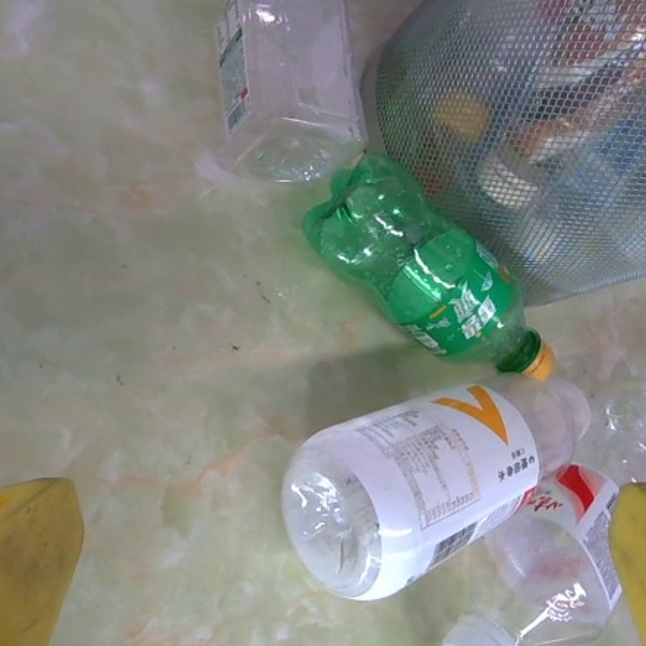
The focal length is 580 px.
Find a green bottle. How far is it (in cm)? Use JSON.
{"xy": [431, 276], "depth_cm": 27.6}
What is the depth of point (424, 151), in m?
0.314
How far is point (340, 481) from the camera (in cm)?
21.0
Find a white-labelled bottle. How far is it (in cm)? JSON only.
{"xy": [399, 485], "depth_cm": 20.6}
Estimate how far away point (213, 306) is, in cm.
25.9
